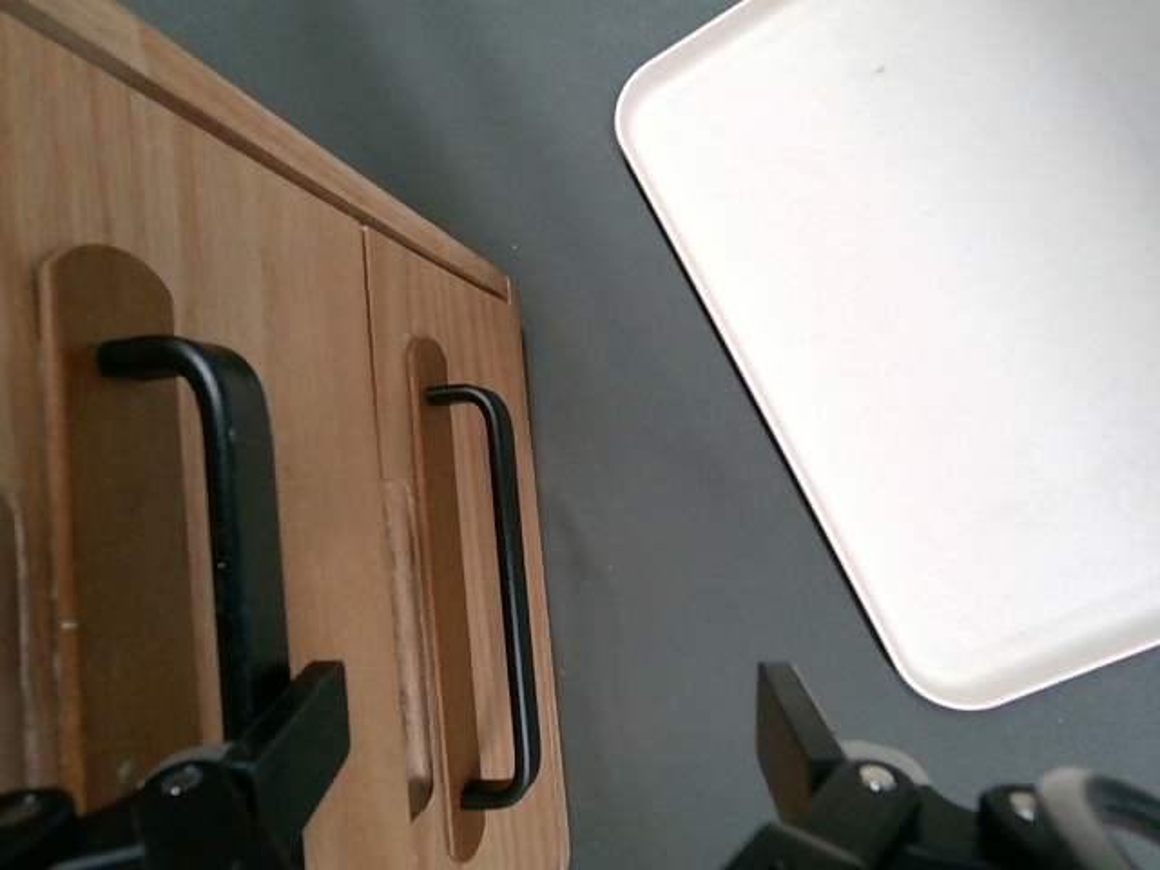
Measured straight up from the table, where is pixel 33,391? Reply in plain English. Pixel 33,391 is 29.4 centimetres above the table.
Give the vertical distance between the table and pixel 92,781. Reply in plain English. Pixel 92,781 is 29.3 centimetres above the table.
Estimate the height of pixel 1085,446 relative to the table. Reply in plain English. Pixel 1085,446 is 0.0 centimetres above the table.
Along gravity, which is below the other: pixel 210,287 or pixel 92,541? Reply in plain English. The one that's lower is pixel 210,287.
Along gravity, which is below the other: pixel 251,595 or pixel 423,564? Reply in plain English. The one that's lower is pixel 423,564.
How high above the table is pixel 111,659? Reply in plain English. Relative to the table, the height of pixel 111,659 is 28.7 centimetres.
